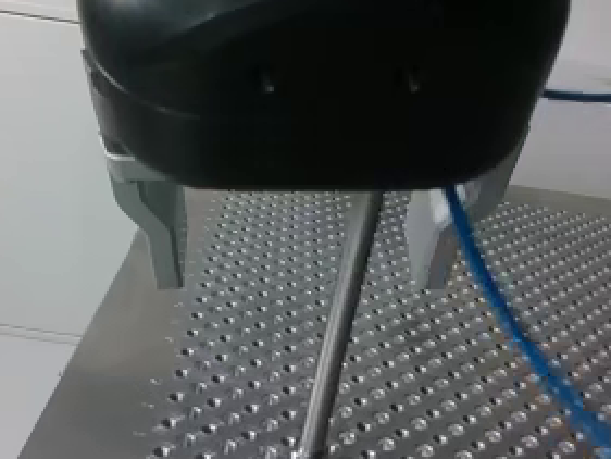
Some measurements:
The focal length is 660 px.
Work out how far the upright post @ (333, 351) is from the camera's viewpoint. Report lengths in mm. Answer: 287 mm
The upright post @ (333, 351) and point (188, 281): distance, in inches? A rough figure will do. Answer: 8 in
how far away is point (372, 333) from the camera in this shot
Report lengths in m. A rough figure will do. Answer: 0.44 m
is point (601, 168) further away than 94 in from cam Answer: no
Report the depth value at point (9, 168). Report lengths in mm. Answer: 1247 mm
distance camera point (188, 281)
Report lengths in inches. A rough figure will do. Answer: 18 in
